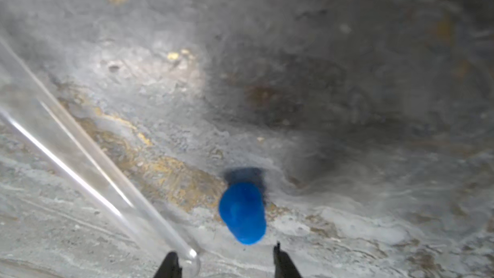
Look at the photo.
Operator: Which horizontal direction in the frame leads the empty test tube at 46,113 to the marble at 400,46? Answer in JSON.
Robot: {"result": "right"}
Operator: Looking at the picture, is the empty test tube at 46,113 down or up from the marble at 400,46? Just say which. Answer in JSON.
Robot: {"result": "down"}
